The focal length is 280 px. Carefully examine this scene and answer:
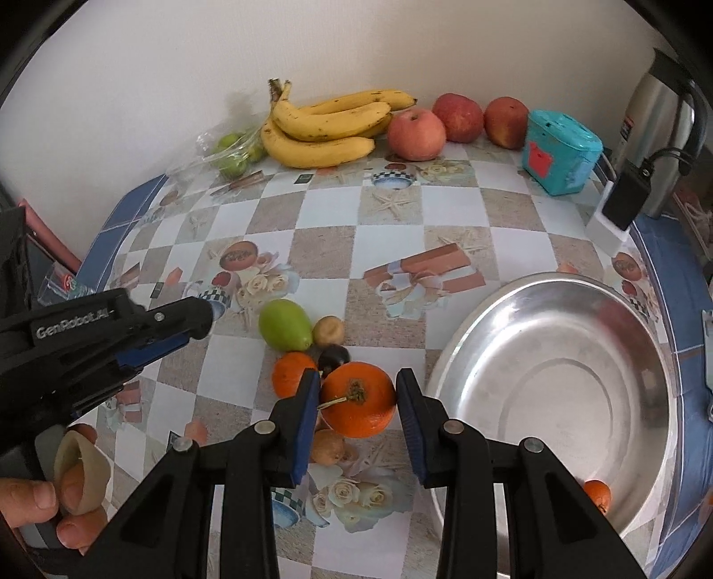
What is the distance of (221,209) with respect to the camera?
328mm

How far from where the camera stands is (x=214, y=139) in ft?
1.307

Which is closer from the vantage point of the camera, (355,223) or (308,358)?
(308,358)

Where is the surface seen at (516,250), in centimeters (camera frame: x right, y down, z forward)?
(15.1, -5.3, 22.0)

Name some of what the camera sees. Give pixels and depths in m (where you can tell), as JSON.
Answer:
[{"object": "orange", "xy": [292, 374]}, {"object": "big steel plate", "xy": [557, 379], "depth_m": 0.165}, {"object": "green mango", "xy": [285, 325], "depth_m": 0.194}, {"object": "stalk", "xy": [359, 401], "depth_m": 0.114}, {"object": "teal box", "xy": [559, 152], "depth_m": 0.194}, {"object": "kettle", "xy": [659, 129]}]

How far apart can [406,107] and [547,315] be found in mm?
312

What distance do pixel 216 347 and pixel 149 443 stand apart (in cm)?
13.6

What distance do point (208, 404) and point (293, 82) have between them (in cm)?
46.6

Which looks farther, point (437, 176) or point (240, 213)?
point (240, 213)

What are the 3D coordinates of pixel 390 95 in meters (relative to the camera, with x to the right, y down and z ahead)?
(0.047, -0.280, 0.281)

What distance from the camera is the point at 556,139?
0.185 metres

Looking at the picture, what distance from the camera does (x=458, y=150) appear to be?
0.304 meters

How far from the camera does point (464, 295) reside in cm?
21.2

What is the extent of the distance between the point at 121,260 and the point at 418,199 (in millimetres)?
481

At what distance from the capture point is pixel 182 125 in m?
0.385

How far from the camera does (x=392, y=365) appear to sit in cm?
19.9

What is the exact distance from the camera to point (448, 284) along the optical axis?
21.9cm
